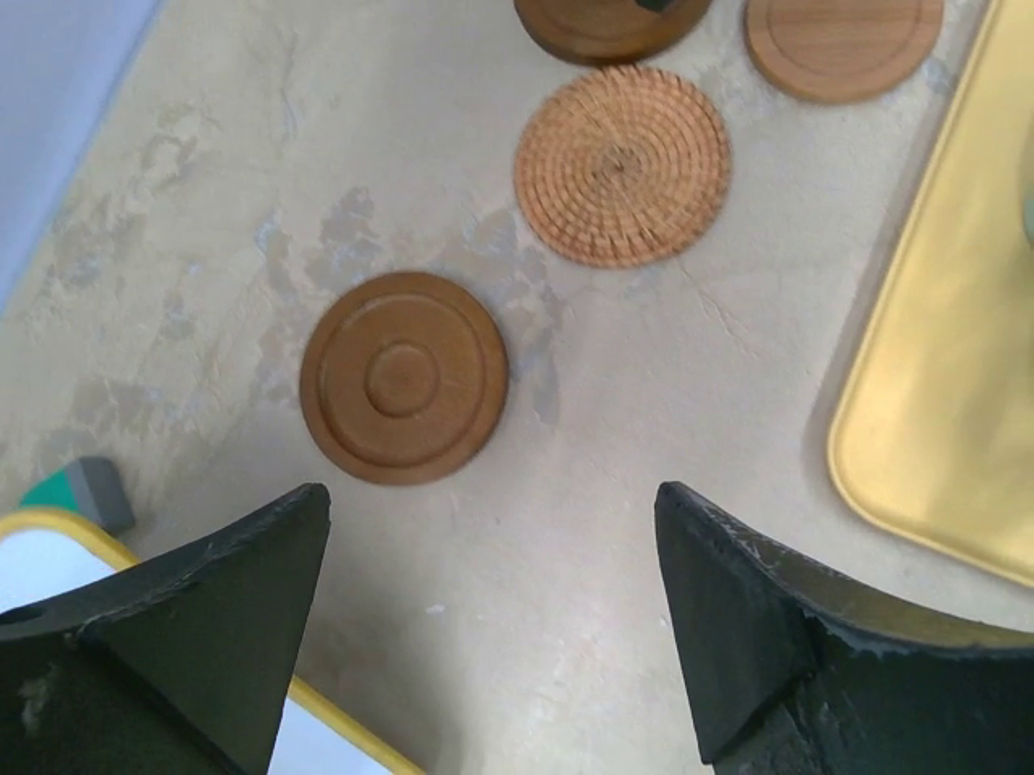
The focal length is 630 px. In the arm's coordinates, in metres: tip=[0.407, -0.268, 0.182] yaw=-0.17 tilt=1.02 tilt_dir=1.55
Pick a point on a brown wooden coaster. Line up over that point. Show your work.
Brown wooden coaster: pixel (406, 377)
Where the gripper would land: (579, 502)
Gap right in the picture ≈ -0.087 m
Gap up in the picture ≈ 0.063 m
Picture right, in the arm's axes = (cos(yaw), sin(yaw)) = (cos(-0.17), sin(-0.17)) = (0.986, -0.169)
Picture up, in the arm's axes = (-sin(yaw), cos(yaw)) = (0.169, 0.986)
Move = gap right × picture right + gap up × picture up = -0.087 × (0.986, -0.169) + 0.063 × (0.169, 0.986) = (-0.075, 0.077) m
Goal = tip + move = (0.407, -0.268) + (-0.075, 0.077) = (0.332, -0.191) m
Length of the move = √((-0.075)² + 0.077²) = 0.107 m
Already lined up (within 0.02 m)? 0.107 ≥ 0.02, so no
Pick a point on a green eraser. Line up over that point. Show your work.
Green eraser: pixel (81, 486)
Where the gripper would land: (579, 502)
Gap right in the picture ≈ -0.265 m
Gap up in the picture ≈ 0.007 m
Picture right, in the arm's axes = (cos(yaw), sin(yaw)) = (cos(-0.17), sin(-0.17)) = (0.986, -0.169)
Picture up, in the arm's axes = (-sin(yaw), cos(yaw)) = (0.169, 0.986)
Move = gap right × picture right + gap up × picture up = -0.265 × (0.986, -0.169) + 0.007 × (0.169, 0.986) = (-0.260, 0.052) m
Goal = tip + move = (0.407, -0.268) + (-0.260, 0.052) = (0.147, -0.216) m
Length of the move = √((-0.260)² + 0.052²) = 0.265 m
Already lined up (within 0.02 m)? 0.265 ≥ 0.02, so no
